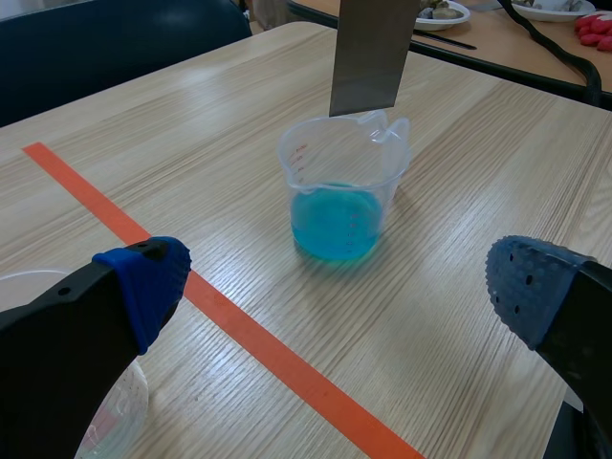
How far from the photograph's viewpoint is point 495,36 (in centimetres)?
66.6

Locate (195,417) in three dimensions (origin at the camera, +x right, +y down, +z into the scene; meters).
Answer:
(-0.070, 0.111, 0.229)

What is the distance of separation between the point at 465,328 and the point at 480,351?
0.74 inches

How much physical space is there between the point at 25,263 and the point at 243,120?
0.277 meters

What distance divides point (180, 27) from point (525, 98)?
1.774 ft

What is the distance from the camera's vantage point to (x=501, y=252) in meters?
0.105

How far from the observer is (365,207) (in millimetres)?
273

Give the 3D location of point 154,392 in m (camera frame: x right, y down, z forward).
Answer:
(-0.099, 0.100, 0.239)

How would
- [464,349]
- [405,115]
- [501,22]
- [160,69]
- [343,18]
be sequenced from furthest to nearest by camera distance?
1. [501,22]
2. [160,69]
3. [405,115]
4. [464,349]
5. [343,18]

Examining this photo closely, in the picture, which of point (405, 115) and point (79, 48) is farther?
point (79, 48)

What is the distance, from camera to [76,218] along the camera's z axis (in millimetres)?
346

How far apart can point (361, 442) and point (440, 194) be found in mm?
243

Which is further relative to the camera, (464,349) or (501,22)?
(501,22)

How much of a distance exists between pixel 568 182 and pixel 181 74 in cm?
52.4

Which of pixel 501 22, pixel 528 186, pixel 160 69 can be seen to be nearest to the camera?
pixel 528 186

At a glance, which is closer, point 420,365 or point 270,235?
point 420,365

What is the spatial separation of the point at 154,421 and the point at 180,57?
1.883ft

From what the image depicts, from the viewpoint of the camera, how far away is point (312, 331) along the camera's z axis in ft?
0.882

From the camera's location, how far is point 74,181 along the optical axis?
0.382 metres

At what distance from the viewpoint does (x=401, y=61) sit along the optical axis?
209 millimetres

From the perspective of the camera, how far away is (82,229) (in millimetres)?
336

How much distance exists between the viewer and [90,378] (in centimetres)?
7.7

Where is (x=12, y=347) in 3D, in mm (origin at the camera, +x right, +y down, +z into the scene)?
(-48, 18, 60)
